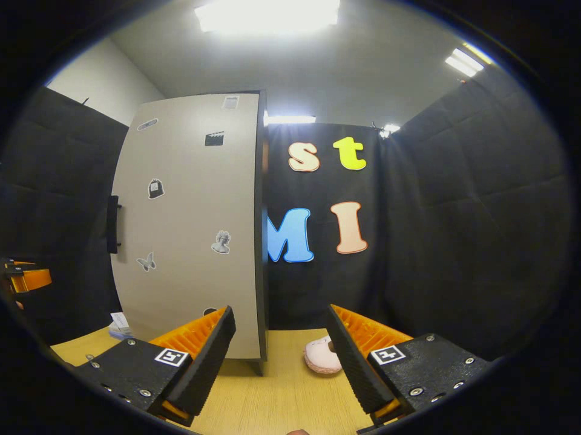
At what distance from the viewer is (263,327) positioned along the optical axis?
1.170ft

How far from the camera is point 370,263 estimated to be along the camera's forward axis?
0.871m

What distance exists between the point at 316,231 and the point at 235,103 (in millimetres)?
720

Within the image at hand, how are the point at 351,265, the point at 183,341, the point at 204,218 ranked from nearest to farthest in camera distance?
the point at 183,341 < the point at 204,218 < the point at 351,265

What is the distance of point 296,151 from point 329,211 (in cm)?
43.4

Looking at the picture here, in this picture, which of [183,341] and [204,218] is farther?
[204,218]

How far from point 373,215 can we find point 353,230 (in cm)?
13.9

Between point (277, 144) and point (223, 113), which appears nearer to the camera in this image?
point (223, 113)

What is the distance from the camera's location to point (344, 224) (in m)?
0.928

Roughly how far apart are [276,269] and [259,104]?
78.0 centimetres

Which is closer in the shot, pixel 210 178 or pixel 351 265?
pixel 210 178

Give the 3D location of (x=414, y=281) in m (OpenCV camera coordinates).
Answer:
(0.536, 0.302, 0.661)

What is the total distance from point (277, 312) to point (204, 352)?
2.972 feet

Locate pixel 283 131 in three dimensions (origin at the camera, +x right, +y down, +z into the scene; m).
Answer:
(-0.036, -0.601, 1.082)

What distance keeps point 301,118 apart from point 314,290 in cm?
255.8

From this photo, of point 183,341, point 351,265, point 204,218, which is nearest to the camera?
point 183,341

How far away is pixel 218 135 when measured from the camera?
1.215ft

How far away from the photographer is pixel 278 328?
842 millimetres

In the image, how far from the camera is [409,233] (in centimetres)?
76.1

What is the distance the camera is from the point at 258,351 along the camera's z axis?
0.345 metres

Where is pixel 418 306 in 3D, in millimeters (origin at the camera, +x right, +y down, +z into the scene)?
(539, 411, 590)

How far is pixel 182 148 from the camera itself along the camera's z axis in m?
0.352

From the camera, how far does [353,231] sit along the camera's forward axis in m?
0.916
